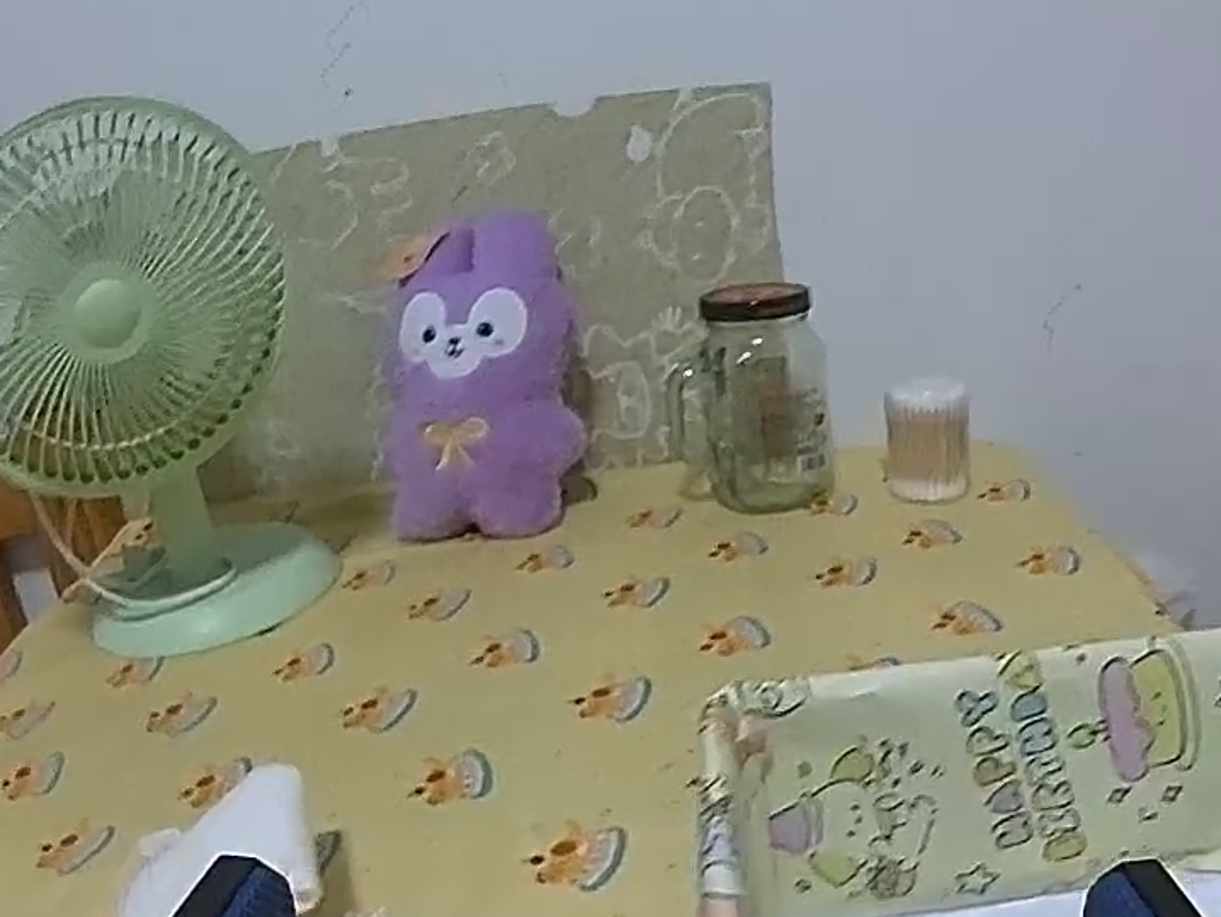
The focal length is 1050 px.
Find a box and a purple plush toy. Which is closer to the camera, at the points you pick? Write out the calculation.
Box: pixel (907, 790), depth ≈ 29.3 cm
Purple plush toy: pixel (482, 436), depth ≈ 66.3 cm
Compare the depths: 29.3 < 66.3
Closer to the camera: box
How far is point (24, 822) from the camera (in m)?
0.42
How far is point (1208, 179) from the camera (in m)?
0.70
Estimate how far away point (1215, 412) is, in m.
0.78
